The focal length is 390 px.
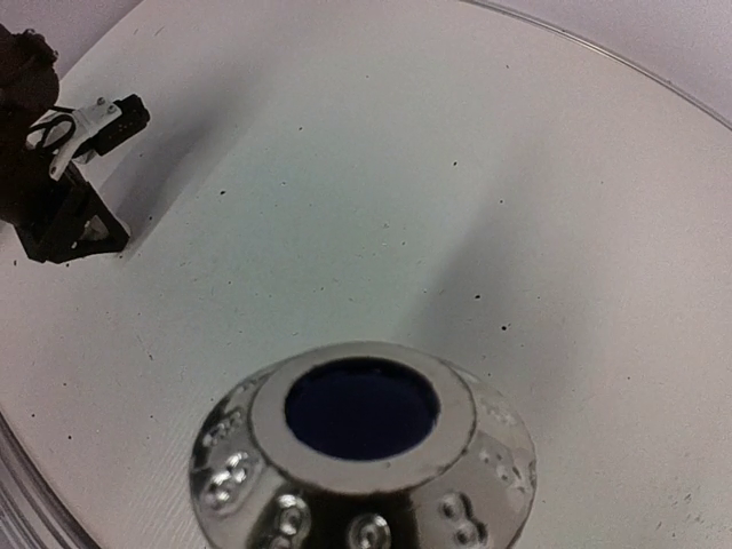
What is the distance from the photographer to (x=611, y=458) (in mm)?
223

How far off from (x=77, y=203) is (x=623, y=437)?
0.443 meters

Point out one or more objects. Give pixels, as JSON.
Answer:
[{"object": "blue faucet", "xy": [365, 452]}]

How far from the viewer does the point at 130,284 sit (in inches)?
12.48

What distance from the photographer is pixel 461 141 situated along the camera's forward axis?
12.79 inches

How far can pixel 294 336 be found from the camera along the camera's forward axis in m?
0.284

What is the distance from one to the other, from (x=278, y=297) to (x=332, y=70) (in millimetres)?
247

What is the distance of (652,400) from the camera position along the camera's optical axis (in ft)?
0.759

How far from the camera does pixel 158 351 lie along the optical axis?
0.960 ft

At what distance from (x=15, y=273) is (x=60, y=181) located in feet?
0.749

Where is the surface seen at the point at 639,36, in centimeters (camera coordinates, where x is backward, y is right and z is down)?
(-32.8, 34.0, -28.8)

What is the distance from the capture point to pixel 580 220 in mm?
287

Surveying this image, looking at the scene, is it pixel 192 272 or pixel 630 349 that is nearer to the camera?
pixel 630 349

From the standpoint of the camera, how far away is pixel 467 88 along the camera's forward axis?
1.134 feet

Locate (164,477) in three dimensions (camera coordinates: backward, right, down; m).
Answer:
(-0.257, -0.152, 0.159)

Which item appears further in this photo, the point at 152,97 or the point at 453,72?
the point at 152,97

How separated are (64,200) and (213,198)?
135mm
